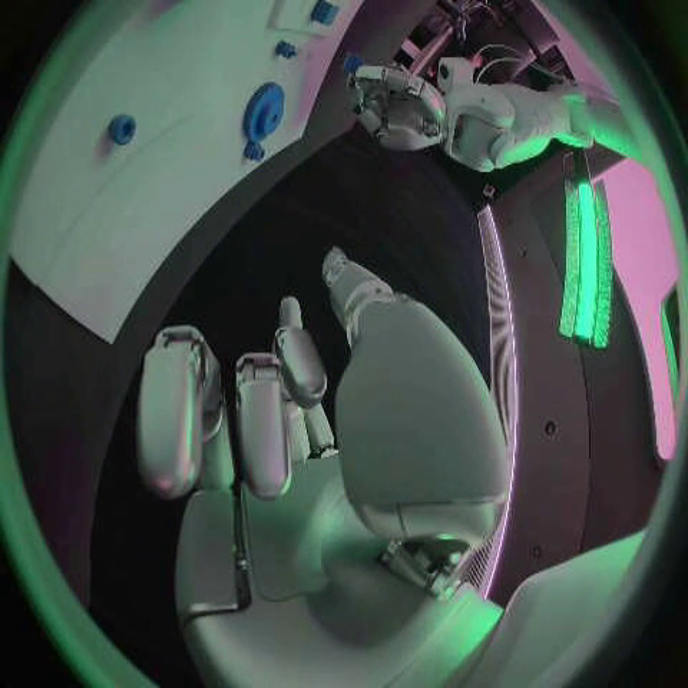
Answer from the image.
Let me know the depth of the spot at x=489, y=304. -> Approximately 1838mm
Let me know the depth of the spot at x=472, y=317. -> Approximately 1432mm
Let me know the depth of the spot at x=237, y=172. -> Approximately 189mm
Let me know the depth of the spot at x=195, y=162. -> Approximately 118mm
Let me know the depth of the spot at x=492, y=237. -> Approximately 1942mm
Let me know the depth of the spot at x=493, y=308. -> Approximately 1773mm
